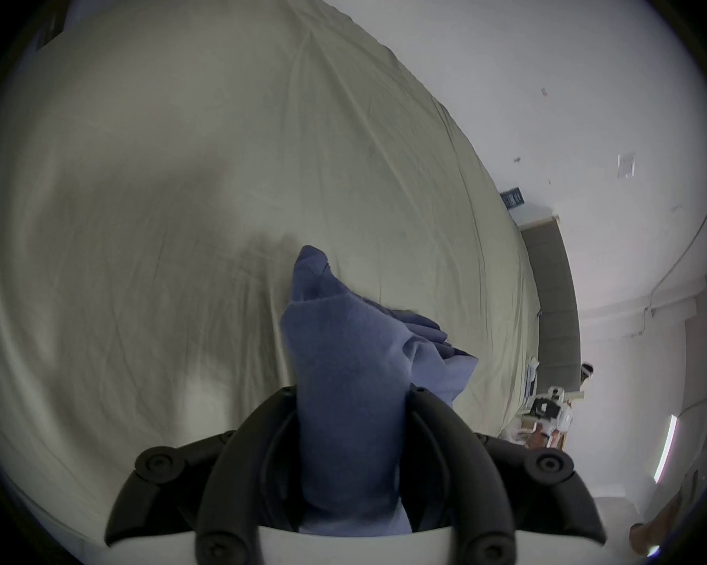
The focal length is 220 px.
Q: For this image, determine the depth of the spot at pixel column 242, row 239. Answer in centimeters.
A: 15.6 cm
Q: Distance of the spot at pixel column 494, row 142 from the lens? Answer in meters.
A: 0.832 m
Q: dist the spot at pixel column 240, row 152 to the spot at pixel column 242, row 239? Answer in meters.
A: 0.087 m
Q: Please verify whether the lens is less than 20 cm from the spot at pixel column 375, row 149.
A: No
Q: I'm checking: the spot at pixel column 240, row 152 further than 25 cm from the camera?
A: No
